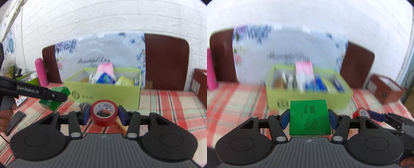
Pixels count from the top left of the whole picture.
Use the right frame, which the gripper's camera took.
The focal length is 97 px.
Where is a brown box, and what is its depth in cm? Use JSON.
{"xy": [387, 90], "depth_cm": 40.1}
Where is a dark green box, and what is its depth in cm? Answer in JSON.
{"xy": [309, 119], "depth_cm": 12.5}
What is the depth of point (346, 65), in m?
0.429
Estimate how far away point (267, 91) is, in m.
0.245
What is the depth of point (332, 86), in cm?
39.2
